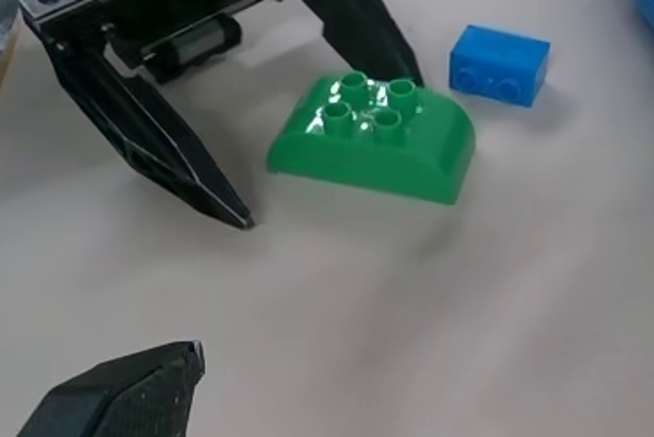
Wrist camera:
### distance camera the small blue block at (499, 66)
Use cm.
23.4

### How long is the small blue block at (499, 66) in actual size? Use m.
0.032

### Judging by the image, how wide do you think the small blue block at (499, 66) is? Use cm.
2.2

